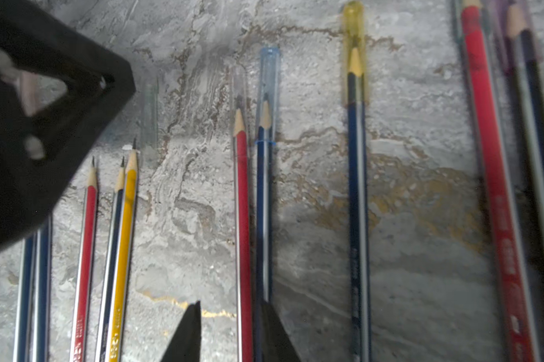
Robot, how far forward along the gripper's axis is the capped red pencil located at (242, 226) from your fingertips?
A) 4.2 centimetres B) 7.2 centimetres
A
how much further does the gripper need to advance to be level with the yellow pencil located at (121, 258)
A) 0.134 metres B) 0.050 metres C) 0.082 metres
B
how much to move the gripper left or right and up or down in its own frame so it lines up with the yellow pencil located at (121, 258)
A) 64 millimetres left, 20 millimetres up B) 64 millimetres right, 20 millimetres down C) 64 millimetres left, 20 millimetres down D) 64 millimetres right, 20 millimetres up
C
